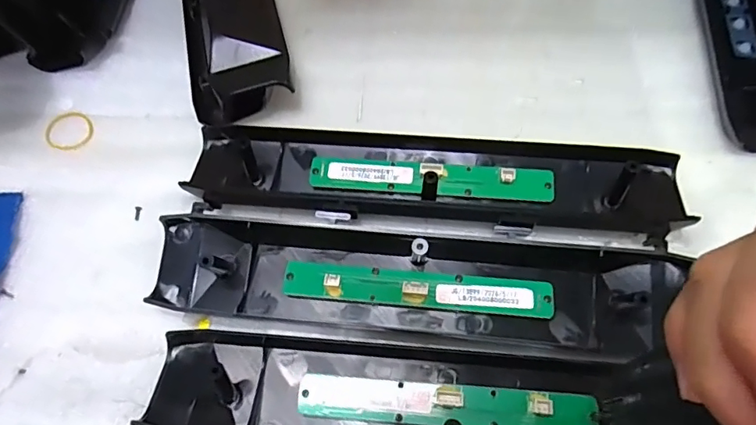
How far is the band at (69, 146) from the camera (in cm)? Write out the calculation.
Edges: (44, 131), (94, 131)
Physical span ≈ 3.2 cm
Span in the image = 94 − 44 = 50 px
Focal length ≈ 510 px
Depth = focal length × physical span ÷ span in the image = 510 × 3.2 ÷ 50 = 32.6 cm
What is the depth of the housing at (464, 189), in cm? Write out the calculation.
Edges: (191, 173), (698, 218)
Physical span ≈ 28.6 cm
Span in the image = √((698 − 191)² + (218 − 173)²) = 509 px
Depth = focal length × physical span ÷ span in the image = 510 × 28.6 ÷ 509 = 28.7 cm
